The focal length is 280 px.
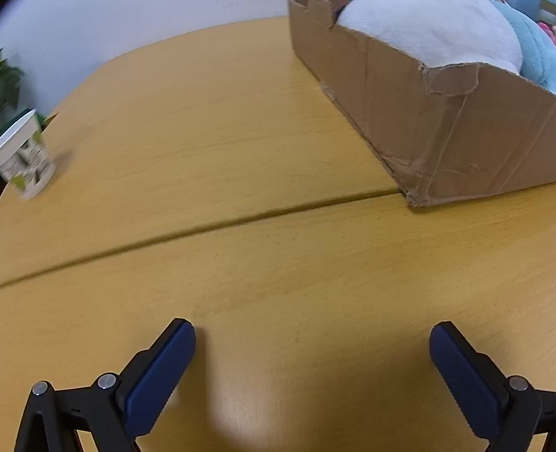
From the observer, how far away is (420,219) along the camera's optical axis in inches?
5.41

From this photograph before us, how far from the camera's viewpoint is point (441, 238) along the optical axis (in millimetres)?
128

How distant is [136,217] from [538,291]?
0.783 feet

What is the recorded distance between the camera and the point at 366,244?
13.1 cm

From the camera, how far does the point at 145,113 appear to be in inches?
9.83

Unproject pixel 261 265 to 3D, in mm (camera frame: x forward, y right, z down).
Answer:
(129, -8, 18)

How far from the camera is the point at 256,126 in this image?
0.206 meters

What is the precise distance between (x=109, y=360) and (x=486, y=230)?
0.211 m

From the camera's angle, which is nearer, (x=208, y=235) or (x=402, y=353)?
(x=402, y=353)

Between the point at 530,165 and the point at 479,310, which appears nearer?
the point at 479,310

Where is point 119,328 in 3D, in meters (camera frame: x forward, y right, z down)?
(0.113, -0.079, 0.048)

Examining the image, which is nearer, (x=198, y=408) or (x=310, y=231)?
(x=198, y=408)

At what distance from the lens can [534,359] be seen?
0.078m

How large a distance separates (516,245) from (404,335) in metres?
0.096

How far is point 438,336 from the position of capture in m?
0.087

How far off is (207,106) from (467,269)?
0.243 meters

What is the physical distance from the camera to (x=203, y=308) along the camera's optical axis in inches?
4.66
